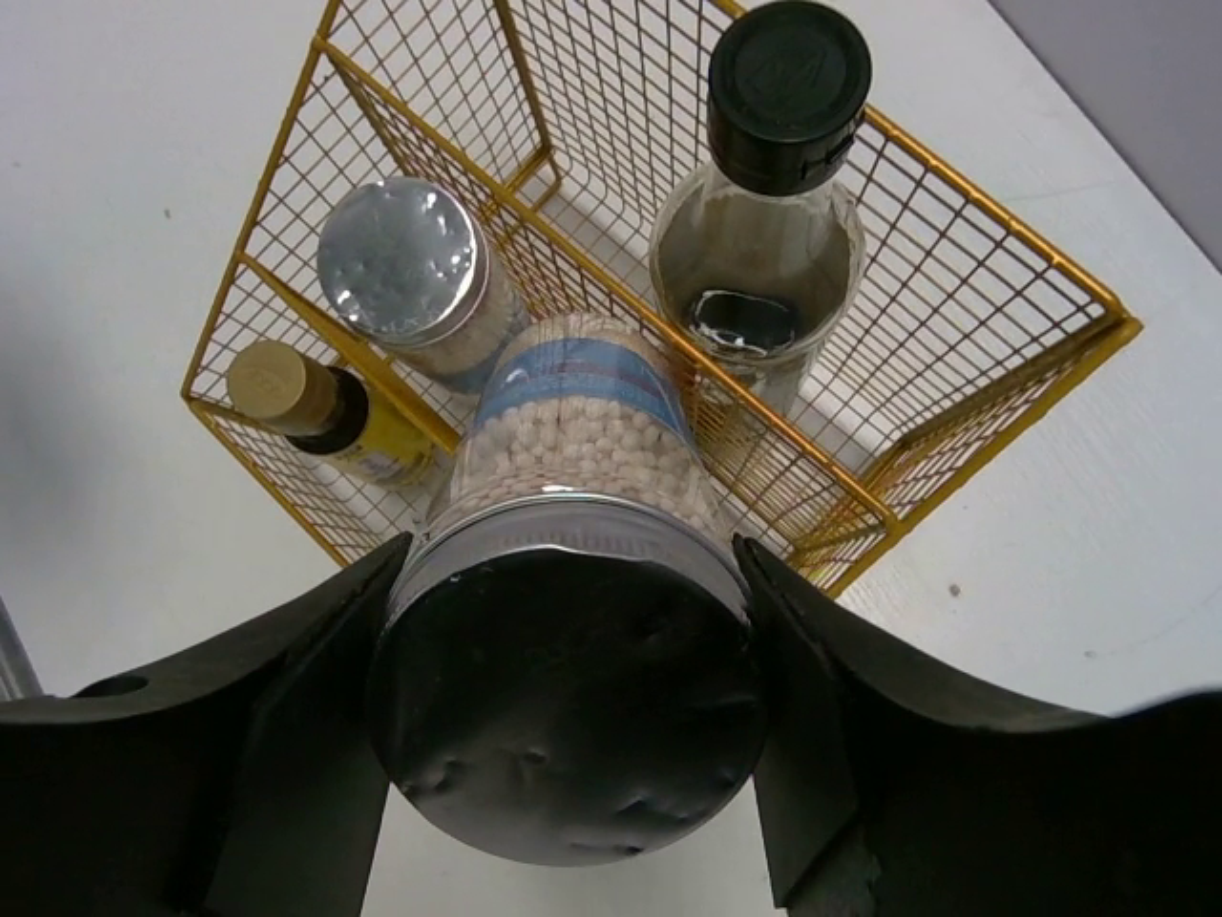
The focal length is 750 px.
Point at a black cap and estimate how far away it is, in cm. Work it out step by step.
Location: (791, 65)
Edges: (708, 77), (859, 118)
Size in pixels = √((859 − 708)² + (118 − 77)²) = 156 px
Real size ≈ 3.0 cm
Distance from the camera = focal length × real size ÷ size in pixels = 750 × 3.0 ÷ 156 = 14.4 cm
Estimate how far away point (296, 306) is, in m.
0.29
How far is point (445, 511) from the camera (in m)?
0.12
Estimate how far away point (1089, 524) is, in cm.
39.4
